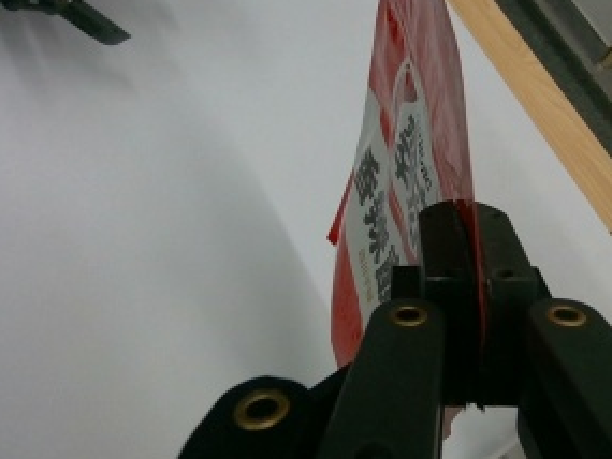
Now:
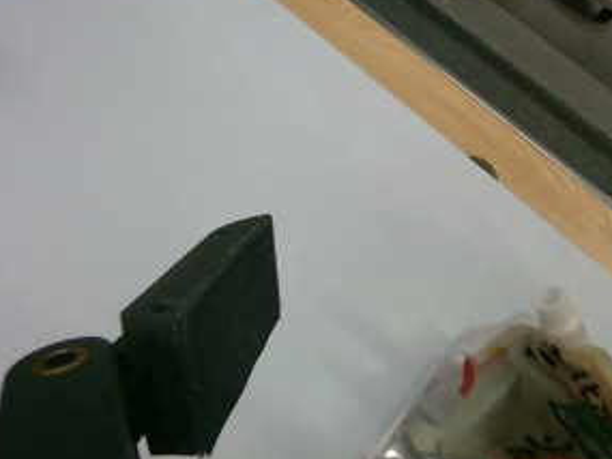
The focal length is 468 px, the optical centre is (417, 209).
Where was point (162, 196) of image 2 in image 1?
[340, 181]
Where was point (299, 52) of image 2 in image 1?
[482, 90]
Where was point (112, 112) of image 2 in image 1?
[321, 99]
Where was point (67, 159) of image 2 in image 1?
[278, 127]
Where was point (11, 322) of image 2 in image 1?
[205, 247]
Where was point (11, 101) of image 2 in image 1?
[251, 69]
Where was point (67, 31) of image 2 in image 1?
[305, 22]
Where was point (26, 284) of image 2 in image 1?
[223, 219]
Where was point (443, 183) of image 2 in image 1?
[580, 249]
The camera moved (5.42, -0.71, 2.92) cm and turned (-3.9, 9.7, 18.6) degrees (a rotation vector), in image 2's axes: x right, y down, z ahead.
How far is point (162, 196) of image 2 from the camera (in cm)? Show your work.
Same point in image 1: (340, 181)
Lens distortion: small
With the camera's turn undone = (340, 181) rotated by (3.9, -9.7, -18.6) degrees = (246, 188)
Disparity in x = 246 - 162 = 84 px
Pixels from centre = 246 - 417 = -171 px
Depth = (focal length * move right - pixels from centre * move ahead) / disparity = (468 * 5.42 - (-171) * 2.92) / 84 = (2536.56 - (-499.32)) / 84 = 3035.88 / 84 = 36.1 cm
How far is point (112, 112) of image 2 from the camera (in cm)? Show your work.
Same point in image 1: (321, 99)
Lens distortion: small
With the camera's turn undone = (321, 99) rotated by (3.9, -9.7, -18.6) degrees = (195, 111)
Disparity in x = 195 - 112 = 83 px
Pixels from centre = 195 - 417 = -222 px
Depth = (focal length * move right - pixels from centre * move ahead) / disparity = (468 * 5.42 - (-222) * 2.92) / 83 = (2536.56 - (-648.24)) / 83 = 3184.8 / 83 = 38.4 cm
